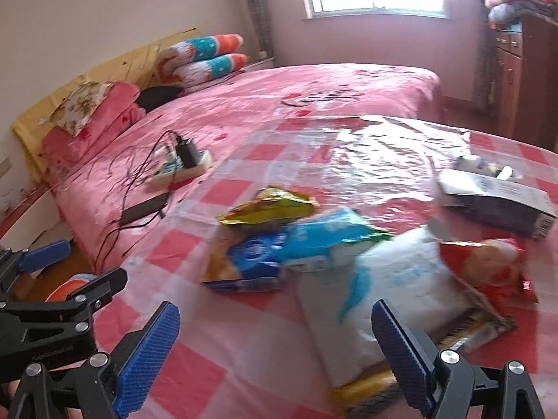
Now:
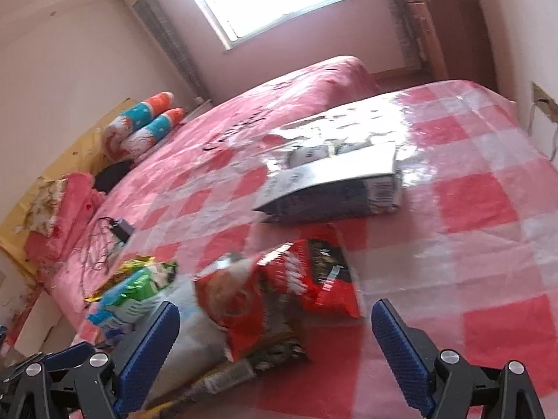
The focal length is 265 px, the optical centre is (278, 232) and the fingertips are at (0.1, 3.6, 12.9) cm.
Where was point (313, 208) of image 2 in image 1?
[501, 216]
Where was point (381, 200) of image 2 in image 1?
[542, 231]
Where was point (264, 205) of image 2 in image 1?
[464, 195]
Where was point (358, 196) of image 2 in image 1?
[530, 221]
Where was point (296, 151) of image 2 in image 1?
[467, 159]
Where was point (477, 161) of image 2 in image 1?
out of view
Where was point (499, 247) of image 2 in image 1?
out of view
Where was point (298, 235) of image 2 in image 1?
[480, 230]
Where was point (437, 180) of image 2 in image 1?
out of view
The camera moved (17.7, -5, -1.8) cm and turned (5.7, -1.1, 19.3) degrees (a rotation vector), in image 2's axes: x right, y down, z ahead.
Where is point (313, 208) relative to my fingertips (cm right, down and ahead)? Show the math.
Same point in image 1: (501, 216)
Lens distortion: too large to triangulate
Depth by eye ≈ 20.8 cm
Right of the camera = (x - centre x) × depth / focal length = (313 - 278) × 20.8 / 265 = 2.7 cm
Down from the camera = (y - centre y) × depth / focal length = (208 - 232) × 20.8 / 265 = -1.9 cm
Offset = (right, down, depth) - fingertips = (2.7, -1.9, 20.8) - (0.1, 3.6, 12.9) = (2.6, -5.5, 7.9) cm
Between the fingers? no
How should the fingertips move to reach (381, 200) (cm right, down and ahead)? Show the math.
Same point in image 1: (542, 231)
Lens distortion: too large to triangulate
Depth by eye ≈ 17.7 cm
Right of the camera ≈ 7.3 cm
Down from the camera ≈ -2.3 cm
Offset = (right, down, depth) - fingertips = (7.3, -2.3, 17.7) - (0.1, 3.6, 12.9) = (7.2, -5.9, 4.8) cm
Between the fingers? no
